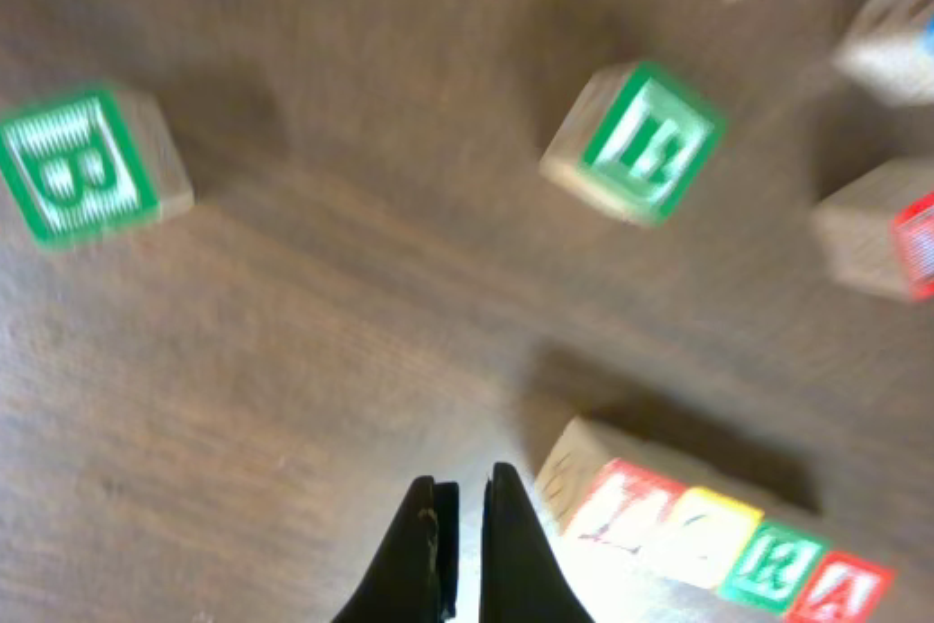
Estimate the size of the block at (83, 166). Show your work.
Physical span: about 3.9 cm
Endpoints: (10, 188), (172, 141)
Span in the image = sqrt((172 - 10)^2 + (188 - 141)^2) = 169 px
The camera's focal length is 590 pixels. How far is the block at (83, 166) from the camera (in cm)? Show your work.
Depth = focal length * physical span / span in the image = 590 * 3.9 / 169 = 13.6 cm
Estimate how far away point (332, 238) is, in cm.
17.6
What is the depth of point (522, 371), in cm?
19.5
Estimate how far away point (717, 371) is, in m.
0.20
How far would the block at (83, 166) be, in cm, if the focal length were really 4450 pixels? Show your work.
Depth = focal length * physical span / span in the image = 4450 * 3.9 / 169 = 102.7 cm
